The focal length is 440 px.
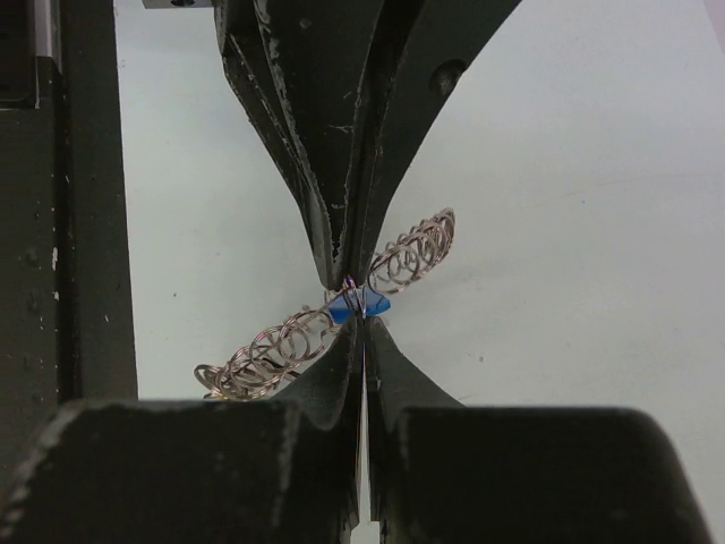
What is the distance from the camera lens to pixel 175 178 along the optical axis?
1.051 ft

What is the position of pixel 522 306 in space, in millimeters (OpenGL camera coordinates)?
(132, -27, -378)

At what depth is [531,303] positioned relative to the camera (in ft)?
1.251

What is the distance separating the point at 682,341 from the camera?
1.374ft

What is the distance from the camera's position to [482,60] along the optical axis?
43.7 cm

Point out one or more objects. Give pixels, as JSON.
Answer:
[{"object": "keyring", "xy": [283, 343]}, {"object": "blue-tagged key", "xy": [370, 302]}]

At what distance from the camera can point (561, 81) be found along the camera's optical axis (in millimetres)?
463

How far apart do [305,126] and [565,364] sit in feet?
1.147

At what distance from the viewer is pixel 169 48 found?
344 mm

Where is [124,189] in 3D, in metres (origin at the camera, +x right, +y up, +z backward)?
(-0.173, 0.061, -0.312)

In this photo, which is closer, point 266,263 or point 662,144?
point 266,263

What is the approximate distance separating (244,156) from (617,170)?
0.372 meters

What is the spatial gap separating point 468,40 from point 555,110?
415mm

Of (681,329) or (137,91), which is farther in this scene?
(681,329)

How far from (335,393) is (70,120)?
1.120 feet

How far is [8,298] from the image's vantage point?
26.9 centimetres

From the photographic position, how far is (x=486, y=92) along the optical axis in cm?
42.8

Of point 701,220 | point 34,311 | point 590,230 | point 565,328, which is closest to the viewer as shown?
point 34,311
